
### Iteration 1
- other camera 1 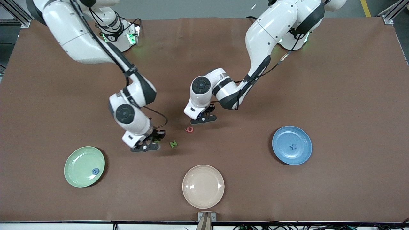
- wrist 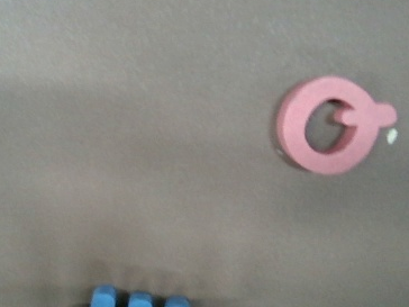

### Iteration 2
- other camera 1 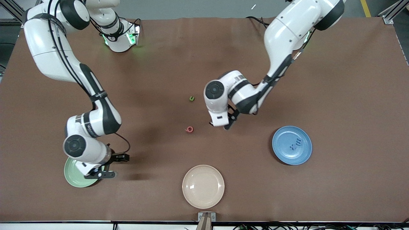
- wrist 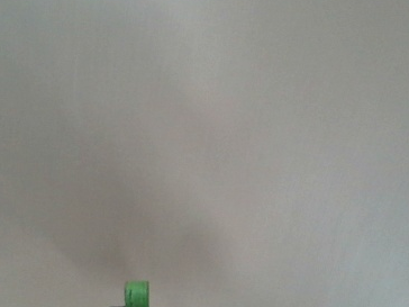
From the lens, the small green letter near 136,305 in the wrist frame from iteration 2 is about 14.7 centimetres away.
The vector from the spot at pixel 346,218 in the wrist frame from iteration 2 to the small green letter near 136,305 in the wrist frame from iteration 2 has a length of 10.2 centimetres.
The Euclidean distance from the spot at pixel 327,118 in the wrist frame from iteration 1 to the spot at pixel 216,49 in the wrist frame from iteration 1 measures 4.5 centimetres.
